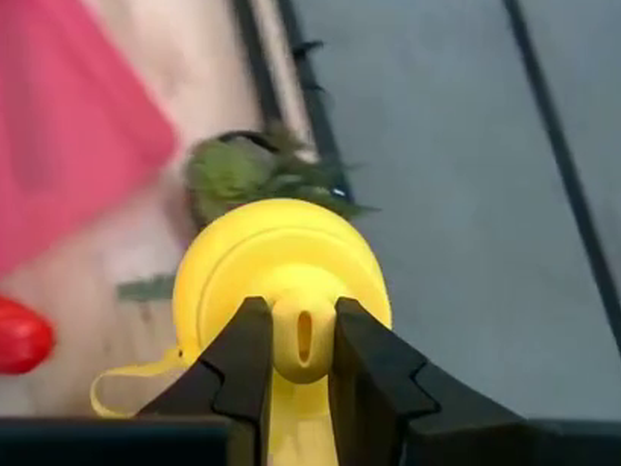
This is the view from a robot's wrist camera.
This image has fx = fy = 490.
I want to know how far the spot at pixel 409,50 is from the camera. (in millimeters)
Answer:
1669 millimeters from the camera.
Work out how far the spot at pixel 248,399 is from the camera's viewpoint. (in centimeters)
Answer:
Roughly 6.3 centimeters from the viewpoint.
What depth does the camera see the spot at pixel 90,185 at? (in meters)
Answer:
The depth is 0.405 meters.
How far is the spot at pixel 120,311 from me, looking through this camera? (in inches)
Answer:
Estimated at 15.6 inches.
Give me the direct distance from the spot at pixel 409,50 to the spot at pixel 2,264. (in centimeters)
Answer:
approx 154.8 centimeters
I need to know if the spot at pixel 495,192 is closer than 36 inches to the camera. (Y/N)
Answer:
N
